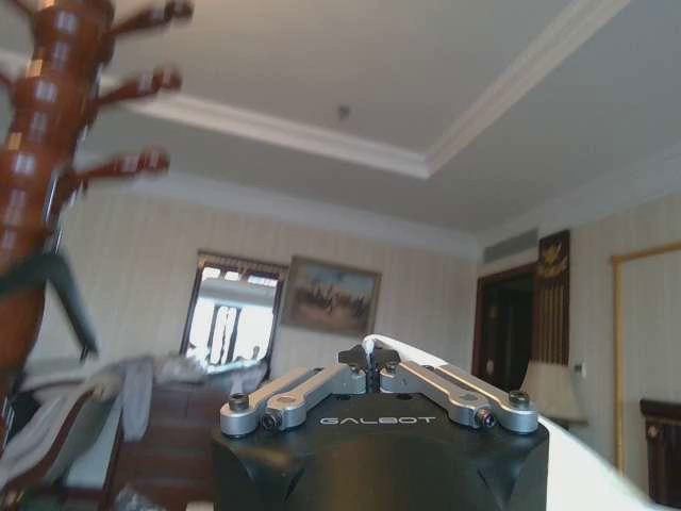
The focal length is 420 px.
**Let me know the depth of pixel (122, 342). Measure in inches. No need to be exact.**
Maybe 126 in.

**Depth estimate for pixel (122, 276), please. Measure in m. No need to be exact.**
Looks like 3.30 m.

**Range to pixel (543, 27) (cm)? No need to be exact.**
Somewhere near 174 cm.

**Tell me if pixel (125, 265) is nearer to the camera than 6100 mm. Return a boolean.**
true

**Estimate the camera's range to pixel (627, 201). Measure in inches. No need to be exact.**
I'd say 99 in.

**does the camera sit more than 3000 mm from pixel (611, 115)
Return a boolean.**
false

